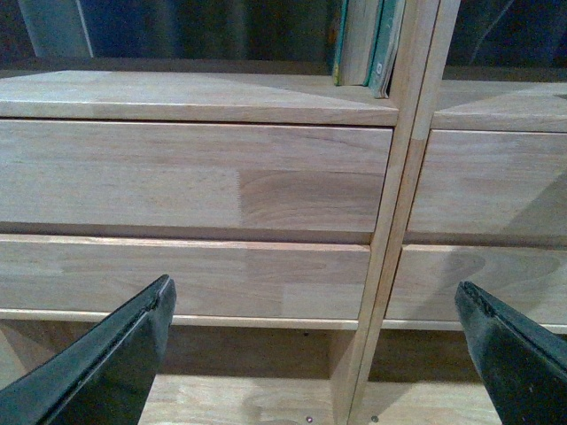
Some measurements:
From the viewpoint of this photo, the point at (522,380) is 7.7 centimetres away.
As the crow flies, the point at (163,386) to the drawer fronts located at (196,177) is 61.1 centimetres.
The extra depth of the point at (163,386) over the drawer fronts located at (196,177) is 39.6 centimetres.
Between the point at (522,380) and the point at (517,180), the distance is 39.3 centimetres.
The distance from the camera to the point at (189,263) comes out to 46.6 centimetres.
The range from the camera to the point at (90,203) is 42.2 centimetres.
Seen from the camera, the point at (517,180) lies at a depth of 39.7 centimetres.
